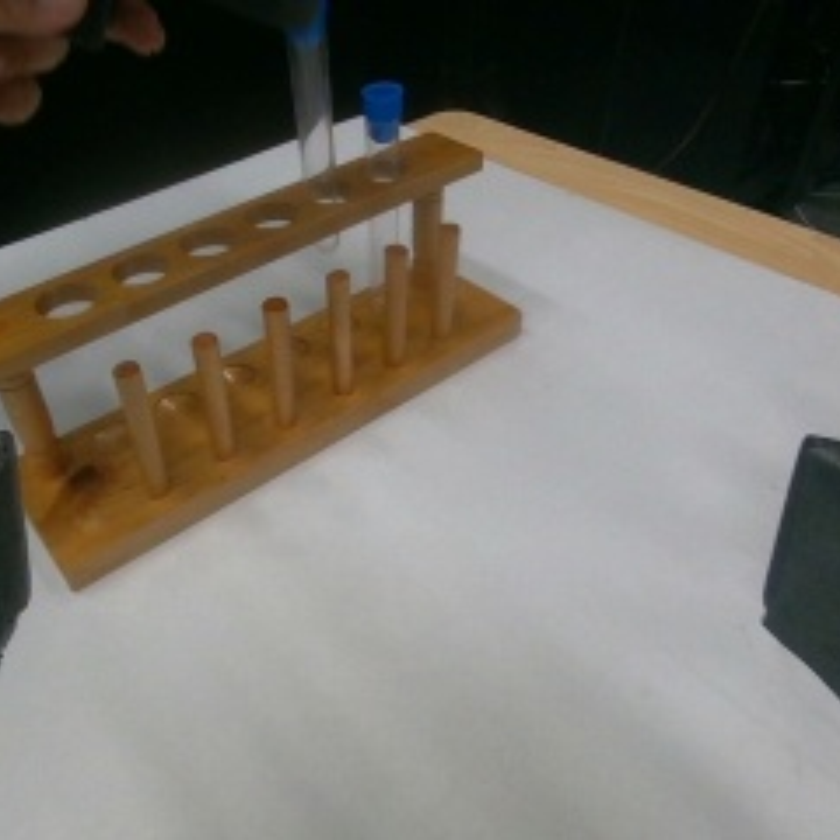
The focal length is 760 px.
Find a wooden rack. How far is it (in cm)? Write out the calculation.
Pixel: (124, 481)
Endpoints: (195, 225), (316, 451)
Size in pixels = sqrt((316 - 195)^2 + (451 - 225)^2) = 256 px
Physical size ≈ 10.3 cm
Depth = focal length * physical size / size in pixels = 760 * 10.3 / 256 = 30.6 cm
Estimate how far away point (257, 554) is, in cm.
28.8
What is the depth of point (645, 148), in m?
1.460
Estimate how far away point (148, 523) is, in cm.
28.3
